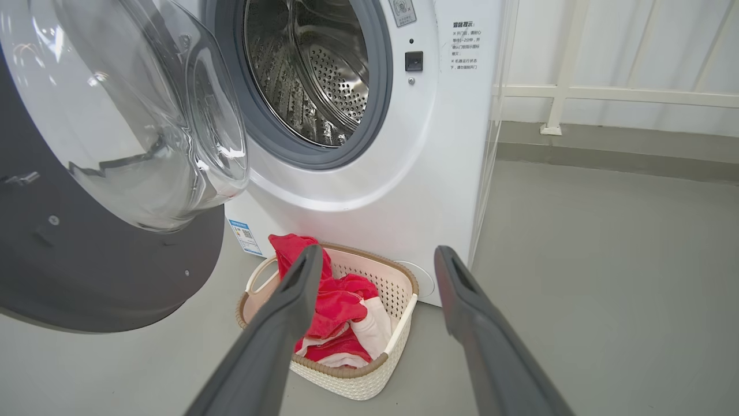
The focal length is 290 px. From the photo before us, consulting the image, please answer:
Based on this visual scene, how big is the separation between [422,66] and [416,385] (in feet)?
1.537

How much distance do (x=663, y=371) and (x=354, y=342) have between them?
489 mm

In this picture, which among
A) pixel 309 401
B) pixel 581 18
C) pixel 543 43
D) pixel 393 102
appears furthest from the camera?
pixel 543 43

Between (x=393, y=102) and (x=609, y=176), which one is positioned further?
(x=609, y=176)

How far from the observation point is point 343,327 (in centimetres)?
46.5

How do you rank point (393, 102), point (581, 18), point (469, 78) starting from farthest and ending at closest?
point (581, 18) → point (393, 102) → point (469, 78)

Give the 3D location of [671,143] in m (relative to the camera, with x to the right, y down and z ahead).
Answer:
(0.979, -0.205, 0.873)

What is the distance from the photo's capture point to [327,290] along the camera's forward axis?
477 mm

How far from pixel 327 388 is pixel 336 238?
25.0 centimetres

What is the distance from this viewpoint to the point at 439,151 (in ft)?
1.197

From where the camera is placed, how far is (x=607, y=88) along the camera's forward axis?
87.1 cm

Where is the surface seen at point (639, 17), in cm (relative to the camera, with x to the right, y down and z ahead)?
(79.9, -55.8, 78.8)

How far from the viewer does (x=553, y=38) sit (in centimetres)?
89.9

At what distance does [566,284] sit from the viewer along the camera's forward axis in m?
0.573

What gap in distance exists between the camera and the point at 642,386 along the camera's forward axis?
1.331ft

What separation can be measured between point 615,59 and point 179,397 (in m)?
1.419

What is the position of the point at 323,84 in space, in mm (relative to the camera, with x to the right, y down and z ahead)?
(-114, -311, 720)

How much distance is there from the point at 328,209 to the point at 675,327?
647mm

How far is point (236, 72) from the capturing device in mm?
477

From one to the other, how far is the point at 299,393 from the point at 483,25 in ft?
1.849

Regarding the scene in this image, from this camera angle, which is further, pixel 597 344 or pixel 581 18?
pixel 581 18

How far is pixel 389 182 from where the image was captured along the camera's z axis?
17.25 inches

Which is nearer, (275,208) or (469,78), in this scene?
(469,78)
